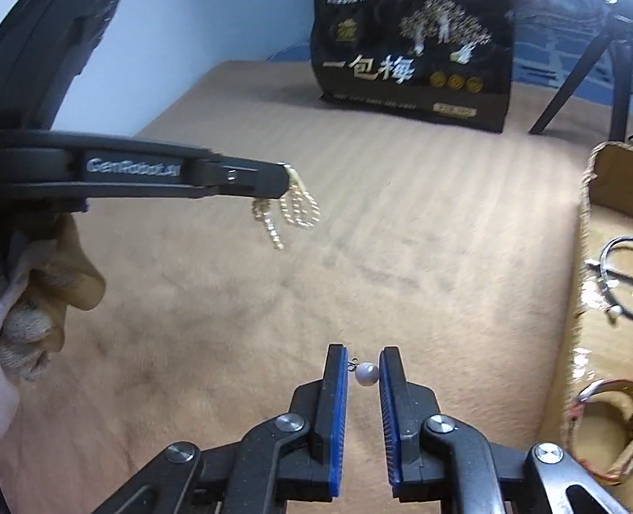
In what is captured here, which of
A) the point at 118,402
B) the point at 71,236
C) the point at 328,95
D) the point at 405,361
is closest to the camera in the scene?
the point at 71,236

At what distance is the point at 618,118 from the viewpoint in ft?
0.71

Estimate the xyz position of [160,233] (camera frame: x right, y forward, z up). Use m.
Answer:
(-0.155, 0.327, 0.023)

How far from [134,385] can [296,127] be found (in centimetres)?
32.4

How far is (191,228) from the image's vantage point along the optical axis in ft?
1.05

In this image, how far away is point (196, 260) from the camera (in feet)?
0.95

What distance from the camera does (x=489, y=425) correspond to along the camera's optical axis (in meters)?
0.16

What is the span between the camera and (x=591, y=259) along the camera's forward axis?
199mm

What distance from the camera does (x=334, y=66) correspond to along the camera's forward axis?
37.9cm

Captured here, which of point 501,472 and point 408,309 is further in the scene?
point 408,309

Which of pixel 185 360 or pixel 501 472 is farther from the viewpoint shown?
pixel 185 360

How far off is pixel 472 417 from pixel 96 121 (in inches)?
24.02

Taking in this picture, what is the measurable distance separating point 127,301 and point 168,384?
0.10 metres

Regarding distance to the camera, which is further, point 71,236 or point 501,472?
point 71,236

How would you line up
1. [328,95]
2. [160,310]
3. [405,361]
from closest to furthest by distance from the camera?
[405,361] → [160,310] → [328,95]

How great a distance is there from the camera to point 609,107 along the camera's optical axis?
339 mm

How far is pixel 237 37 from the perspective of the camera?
2.044 feet

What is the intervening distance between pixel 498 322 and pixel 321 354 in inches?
4.44

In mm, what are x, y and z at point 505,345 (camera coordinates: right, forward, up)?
(113, 187, -54)

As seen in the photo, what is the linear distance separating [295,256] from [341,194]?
76mm

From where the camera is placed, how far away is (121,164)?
9.4cm

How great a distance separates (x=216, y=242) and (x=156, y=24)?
0.47 metres

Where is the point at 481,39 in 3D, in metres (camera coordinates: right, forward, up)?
(0.162, 0.283, 0.225)
